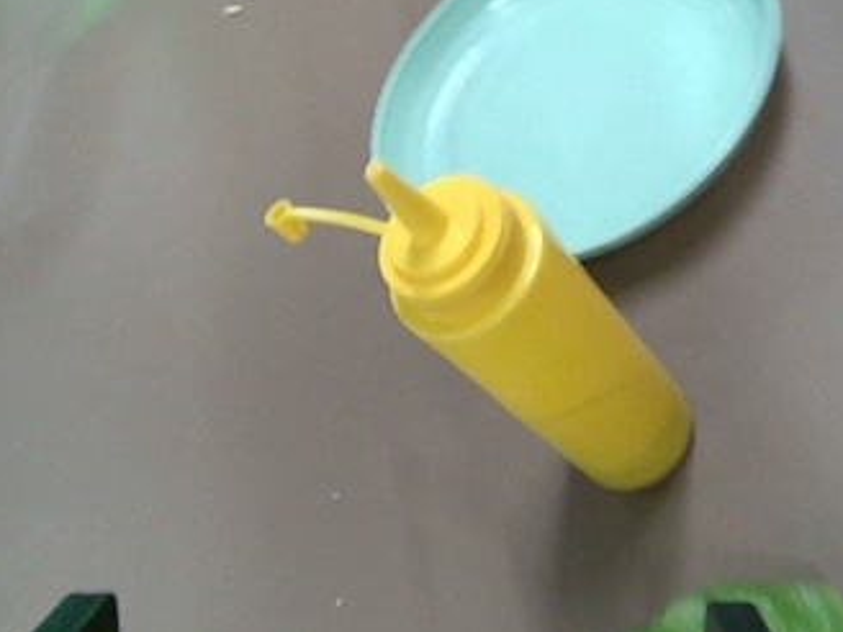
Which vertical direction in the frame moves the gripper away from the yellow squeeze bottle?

down

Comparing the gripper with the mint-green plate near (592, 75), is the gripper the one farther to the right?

no

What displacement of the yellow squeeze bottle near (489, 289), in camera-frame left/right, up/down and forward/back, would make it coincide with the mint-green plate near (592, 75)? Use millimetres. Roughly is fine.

right: 49 millimeters / up: 94 millimeters / forward: 215 millimeters

